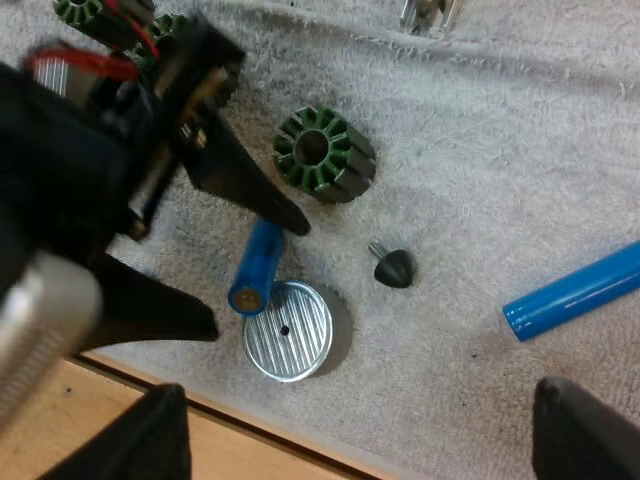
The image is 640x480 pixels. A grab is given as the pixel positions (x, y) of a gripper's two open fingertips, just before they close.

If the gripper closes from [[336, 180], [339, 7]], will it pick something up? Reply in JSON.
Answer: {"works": false, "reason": "finger_hits_object"}

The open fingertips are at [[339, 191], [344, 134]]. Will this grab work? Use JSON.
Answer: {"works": false, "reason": "too_narrow"}

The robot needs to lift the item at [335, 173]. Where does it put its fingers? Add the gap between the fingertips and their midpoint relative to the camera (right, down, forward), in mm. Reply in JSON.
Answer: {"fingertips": [[299, 215], [367, 108]], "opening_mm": 62, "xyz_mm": [3, -43, 304]}

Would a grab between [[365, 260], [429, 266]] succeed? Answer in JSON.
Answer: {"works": true}

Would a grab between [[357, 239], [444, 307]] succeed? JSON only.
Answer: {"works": true}

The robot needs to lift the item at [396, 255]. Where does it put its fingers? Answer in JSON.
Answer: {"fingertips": [[387, 308], [403, 229]]}

